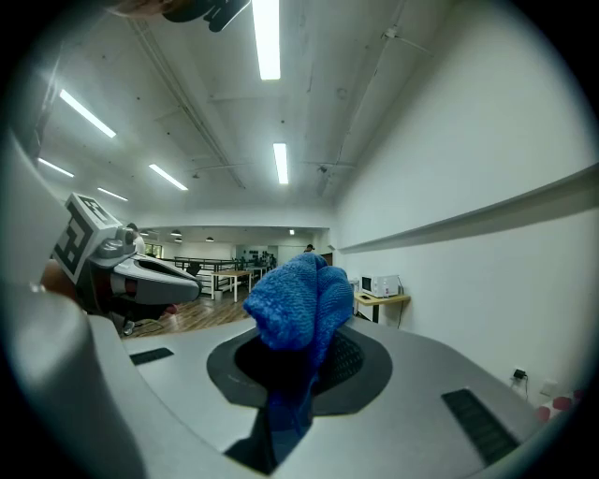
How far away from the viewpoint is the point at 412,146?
1083 mm

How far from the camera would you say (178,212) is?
12.062 feet

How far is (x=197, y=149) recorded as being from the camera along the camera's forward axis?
235.1 centimetres

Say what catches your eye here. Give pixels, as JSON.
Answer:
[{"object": "blue cloth", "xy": [302, 297]}]

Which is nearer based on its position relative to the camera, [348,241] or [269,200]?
[348,241]

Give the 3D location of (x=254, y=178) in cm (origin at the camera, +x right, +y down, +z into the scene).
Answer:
(-130.9, -168.7, 351.8)

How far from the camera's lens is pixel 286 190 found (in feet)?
13.27

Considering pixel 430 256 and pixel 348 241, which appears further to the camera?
pixel 348 241

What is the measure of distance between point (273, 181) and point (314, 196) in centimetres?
126.9

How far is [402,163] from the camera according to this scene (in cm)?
127.4

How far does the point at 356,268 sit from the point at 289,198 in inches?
103.25

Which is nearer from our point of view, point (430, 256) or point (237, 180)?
point (430, 256)

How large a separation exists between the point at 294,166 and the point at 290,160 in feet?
0.66

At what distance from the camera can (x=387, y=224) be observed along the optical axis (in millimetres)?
1667

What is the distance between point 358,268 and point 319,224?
1.74 metres

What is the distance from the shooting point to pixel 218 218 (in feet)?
12.52

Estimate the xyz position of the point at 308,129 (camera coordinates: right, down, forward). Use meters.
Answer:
(0.096, -1.875, 2.021)

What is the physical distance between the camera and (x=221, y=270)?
4.07m
